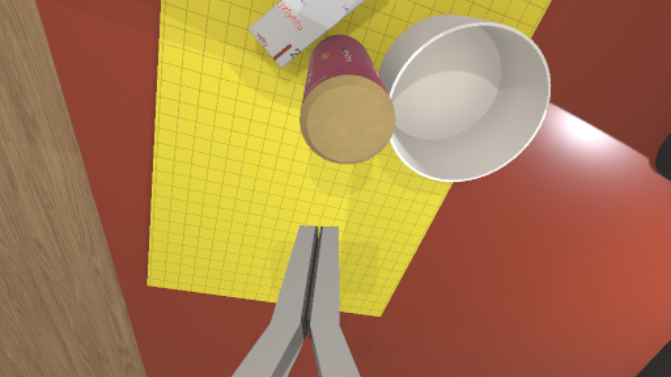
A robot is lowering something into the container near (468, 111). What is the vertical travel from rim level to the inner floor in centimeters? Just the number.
7.0
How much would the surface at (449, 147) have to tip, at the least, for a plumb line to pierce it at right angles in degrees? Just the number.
86
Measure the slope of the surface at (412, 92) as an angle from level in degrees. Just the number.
0
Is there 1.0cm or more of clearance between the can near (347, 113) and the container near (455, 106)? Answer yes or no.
No
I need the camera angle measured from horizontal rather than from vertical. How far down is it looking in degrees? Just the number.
56
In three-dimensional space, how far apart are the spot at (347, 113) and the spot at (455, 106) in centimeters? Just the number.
17.7
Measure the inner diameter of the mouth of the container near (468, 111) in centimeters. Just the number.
12.0
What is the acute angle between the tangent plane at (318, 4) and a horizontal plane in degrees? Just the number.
0
